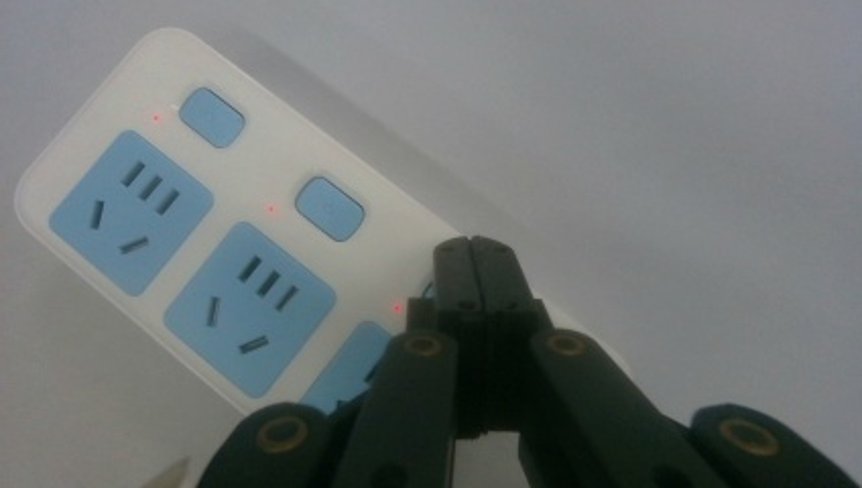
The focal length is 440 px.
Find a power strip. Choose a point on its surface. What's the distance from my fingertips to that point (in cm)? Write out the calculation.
Where the fingertips would meet: pixel (465, 269), depth ≈ 11.2 cm
Power strip: pixel (234, 228), depth ≈ 11.6 cm
Ahead = object depth - fingertip depth = 11.6 - 11.2 = 0.4 cm
Right of the fingertips ≈ -6.0 cm
Down from the fingertips ≈ -1.1 cm
Total distance = sqrt(ahead^2 + right^2 + down^2) = sqrt(0.4^2 + (-6.0)^2 + (-1.1)^2) = 6.1 cm
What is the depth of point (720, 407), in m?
0.06
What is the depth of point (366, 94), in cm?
15.0
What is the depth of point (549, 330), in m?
0.07
